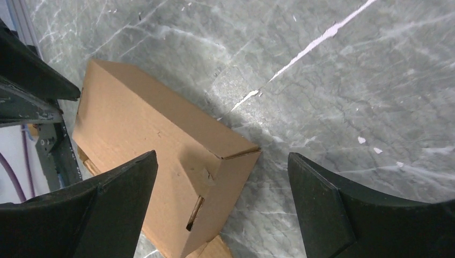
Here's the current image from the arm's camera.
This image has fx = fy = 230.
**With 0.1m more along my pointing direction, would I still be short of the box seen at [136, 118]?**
no

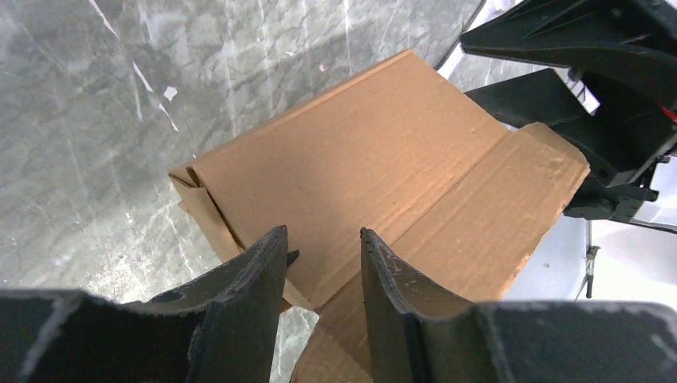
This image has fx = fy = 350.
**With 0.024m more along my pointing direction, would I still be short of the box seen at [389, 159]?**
yes

